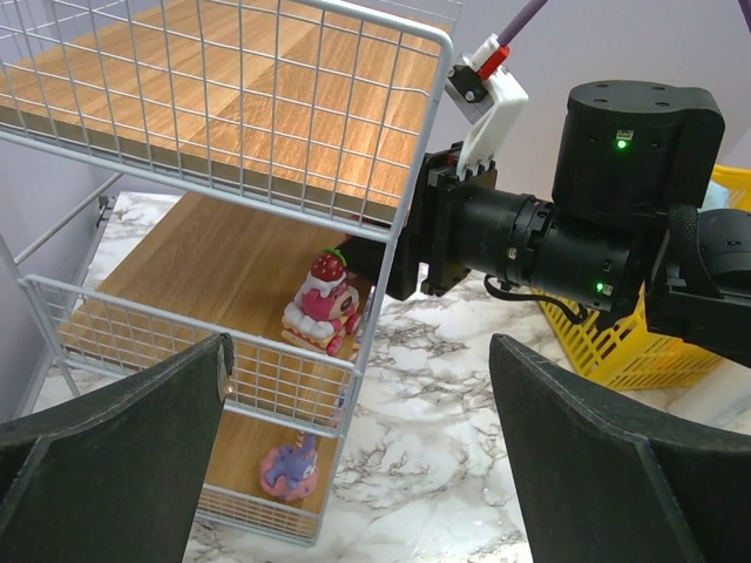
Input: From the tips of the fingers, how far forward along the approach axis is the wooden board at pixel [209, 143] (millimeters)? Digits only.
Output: 81
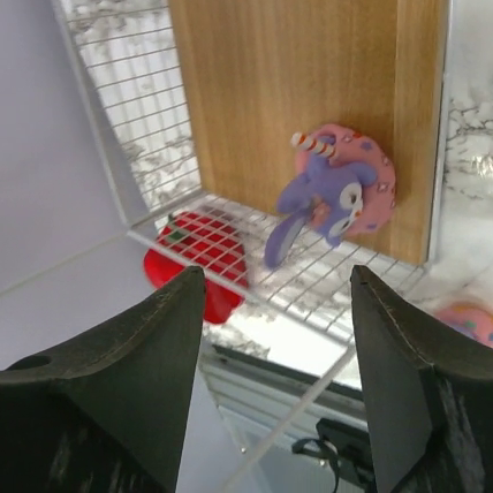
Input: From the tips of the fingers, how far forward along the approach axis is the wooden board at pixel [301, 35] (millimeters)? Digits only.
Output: 151
